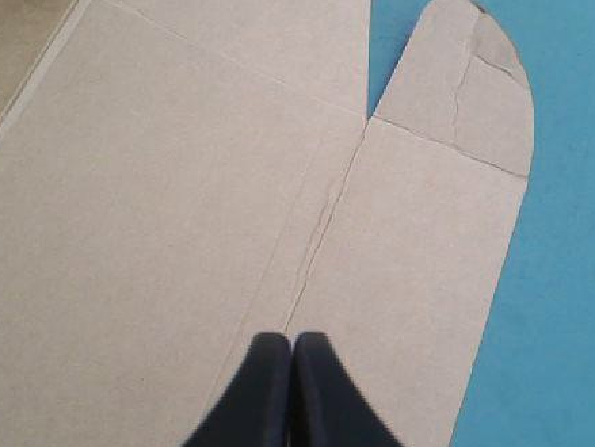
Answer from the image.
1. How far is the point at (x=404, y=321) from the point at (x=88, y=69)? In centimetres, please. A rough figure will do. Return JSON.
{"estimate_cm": 22}
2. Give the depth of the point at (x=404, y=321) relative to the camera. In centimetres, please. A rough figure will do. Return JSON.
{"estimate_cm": 36}
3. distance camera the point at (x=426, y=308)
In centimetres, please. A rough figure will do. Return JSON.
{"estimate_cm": 36}
